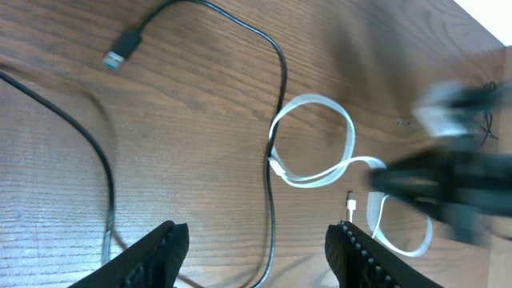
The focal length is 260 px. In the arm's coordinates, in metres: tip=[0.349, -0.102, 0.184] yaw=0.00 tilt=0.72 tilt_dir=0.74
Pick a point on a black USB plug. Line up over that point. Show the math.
Black USB plug: at (126, 43)
Where the gripper would land: (149, 178)
Gap right in the image ≈ -0.023 m
Gap up in the image ≈ 0.129 m
Image right, in the arm's axes = (cos(yaw), sin(yaw)) = (cos(0.00), sin(0.00)) = (1.000, 0.000)
Image up, in the arm's axes = (-sin(yaw), cos(yaw)) = (0.000, 1.000)
Move = gap right · image right + gap up · image up = -0.023 · (1.000, 0.000) + 0.129 · (0.000, 1.000) = (-0.023, 0.129) m
Goal = tip + move = (0.349, -0.102) + (-0.023, 0.129) = (0.326, 0.027) m
Distance to move = √((-0.023)² + 0.129²) = 0.131 m
Lined up before moving (within 0.02 m)? 0.131 ≥ 0.02, so no
